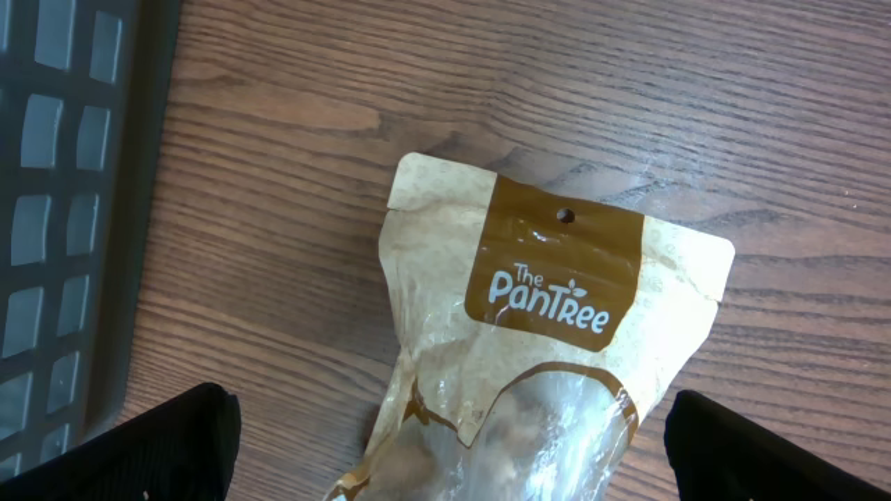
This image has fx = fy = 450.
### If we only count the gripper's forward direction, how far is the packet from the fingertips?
3.5 inches ahead.

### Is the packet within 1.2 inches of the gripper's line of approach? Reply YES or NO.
NO

